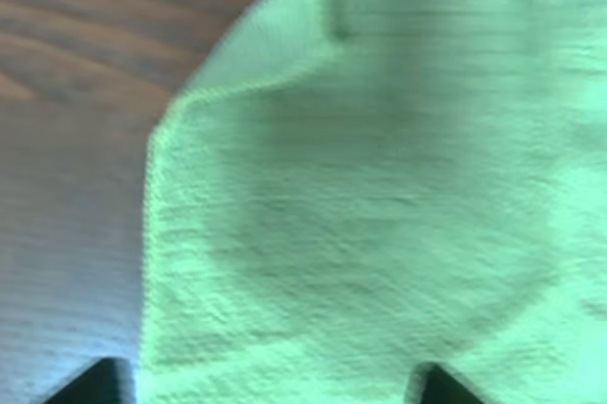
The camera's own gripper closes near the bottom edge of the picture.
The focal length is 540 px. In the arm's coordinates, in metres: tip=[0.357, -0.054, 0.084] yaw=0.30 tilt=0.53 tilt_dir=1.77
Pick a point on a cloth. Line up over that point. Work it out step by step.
Cloth: at (470, 169)
Going straight down, the gripper lands at: (247, 311)
Gap right in the picture ≈ 0.079 m
Gap up in the picture ≈ 0.051 m
Picture right, in the arm's axes = (cos(yaw), sin(yaw)) = (cos(0.30), sin(0.30)) = (0.955, 0.296)
Picture up, in the arm's axes = (-sin(yaw), cos(yaw)) = (-0.296, 0.955)
Move = gap right · picture right + gap up · picture up = 0.079 · (0.955, 0.296) + 0.051 · (-0.296, 0.955) = (0.060, 0.072) m
Goal = tip + move = (0.357, -0.054) + (0.060, 0.072) = (0.417, 0.018) m
Distance to move = √(0.060² + 0.072²) = 0.094 m
Lined up already (within 0.02 m)? 0.094 ≥ 0.02, so no
